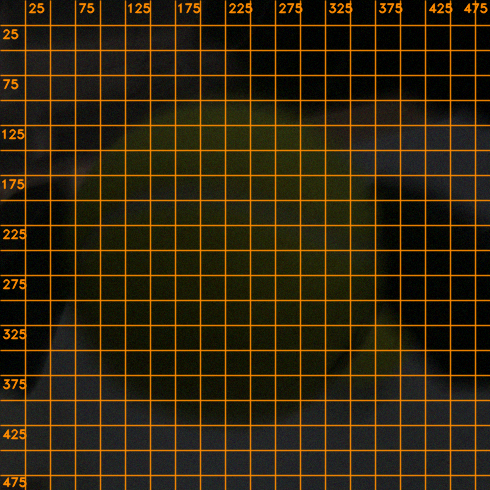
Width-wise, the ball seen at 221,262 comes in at 68 millimeters.
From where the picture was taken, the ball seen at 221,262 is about 79 millimeters away.
